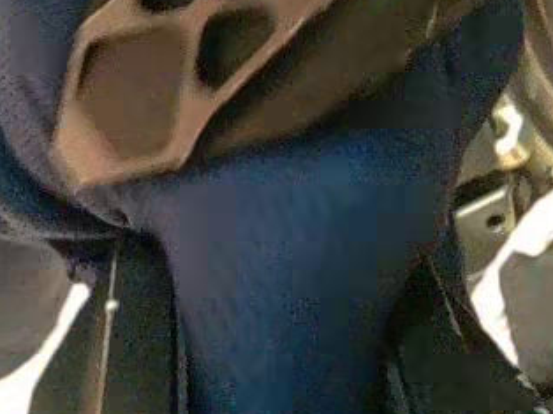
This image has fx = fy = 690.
Measured point to point, the surface at column 284, row 369 and the navy cloth at column 286, row 316 are 0.2 inches apart.
The depth of the navy cloth at column 286, row 316 is 2.9 inches.
distance from the surface at column 117, row 321 to the surface at column 258, row 127 is roughly 1.1 inches
The surface at column 402, row 302 sits 3.4 inches from the camera.
